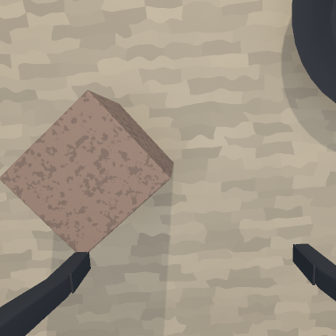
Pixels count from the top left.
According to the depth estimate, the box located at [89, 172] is 14 centimeters from the camera.
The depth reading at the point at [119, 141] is 14 centimeters.
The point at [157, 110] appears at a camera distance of 20 centimeters.
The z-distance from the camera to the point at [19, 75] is 20 centimeters.
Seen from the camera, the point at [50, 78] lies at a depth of 20 centimeters.
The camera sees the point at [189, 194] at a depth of 21 centimeters.
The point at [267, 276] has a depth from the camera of 22 centimeters.
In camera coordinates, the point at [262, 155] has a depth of 20 centimeters.
